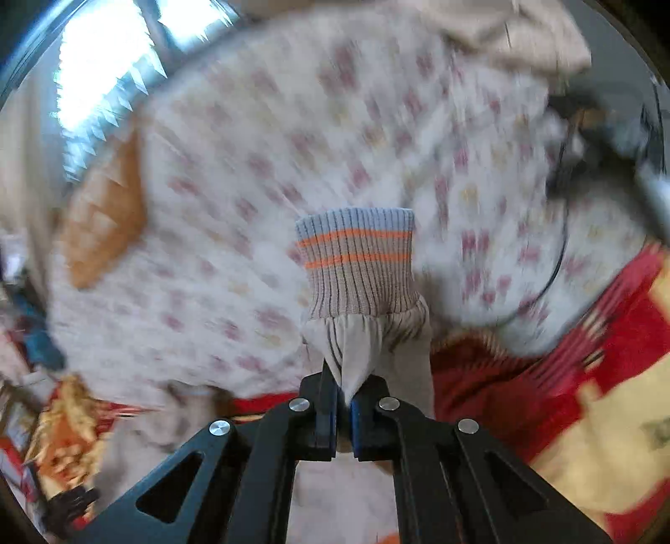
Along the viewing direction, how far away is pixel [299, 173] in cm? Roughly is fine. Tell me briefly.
The distance between the lens and pixel [299, 173] is 30 cm.
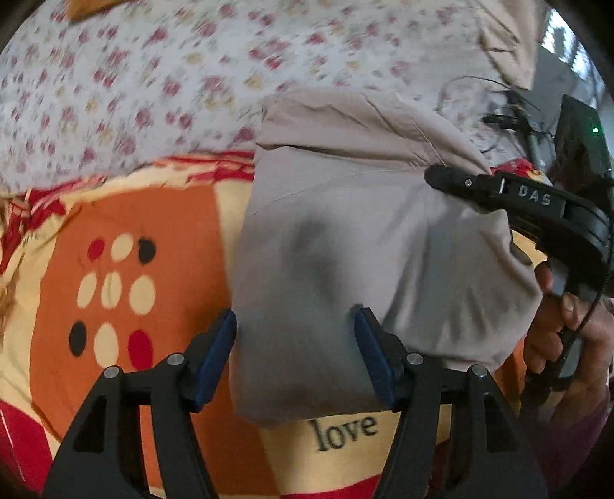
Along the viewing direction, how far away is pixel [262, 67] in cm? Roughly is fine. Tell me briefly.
The distance between the lens and pixel [262, 67] is 28 cm.
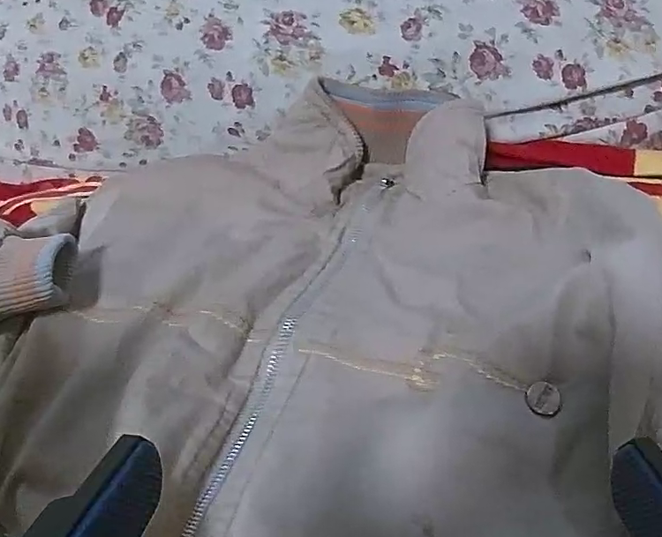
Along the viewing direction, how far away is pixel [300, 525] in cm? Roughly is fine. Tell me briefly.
The distance between the lens and pixel [300, 525] is 19 cm.
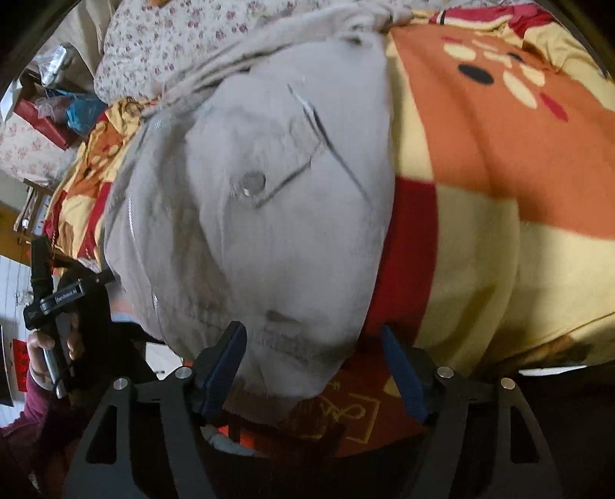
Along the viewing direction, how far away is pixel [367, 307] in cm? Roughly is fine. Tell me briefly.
The distance between the lens and pixel [367, 307] is 12 cm.
